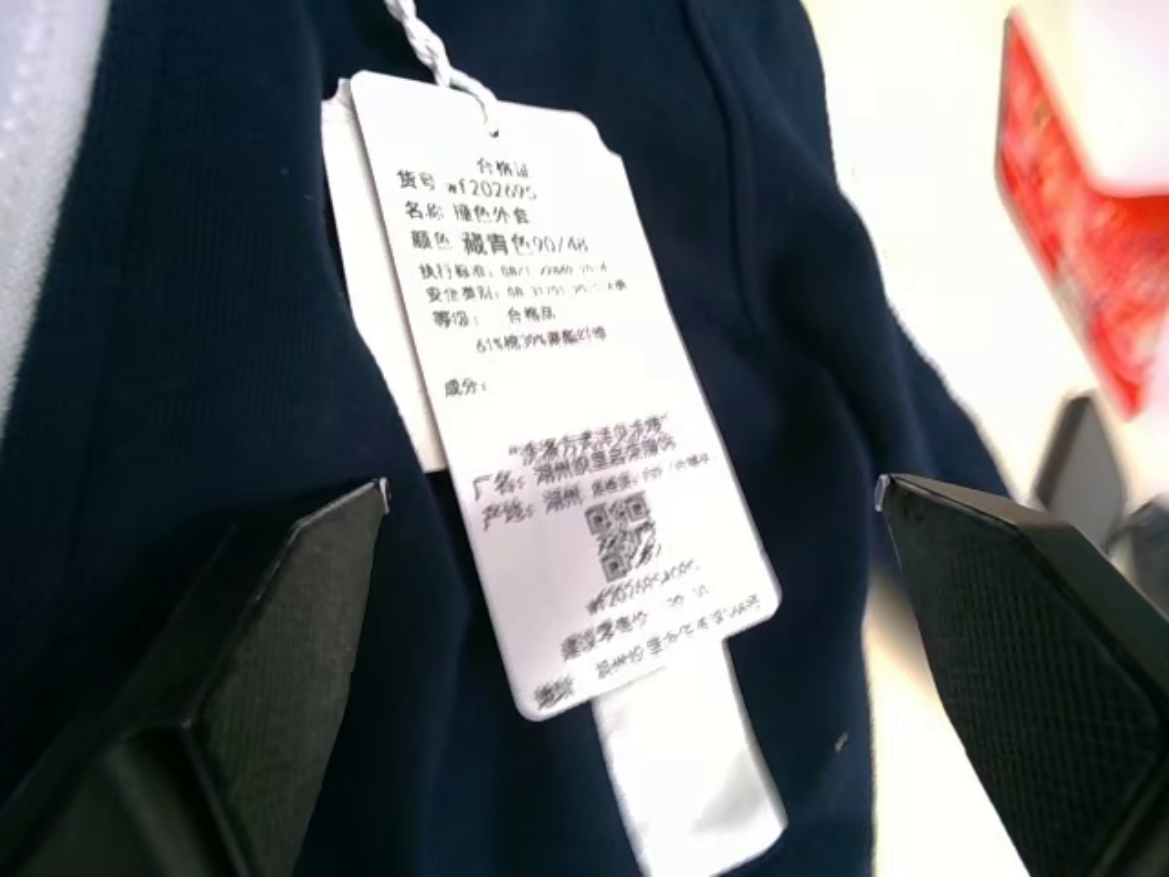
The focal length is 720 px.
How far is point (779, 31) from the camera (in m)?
0.197
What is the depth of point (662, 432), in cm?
14.5
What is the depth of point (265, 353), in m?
0.091
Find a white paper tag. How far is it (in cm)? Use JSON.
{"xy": [547, 422], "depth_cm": 12.6}
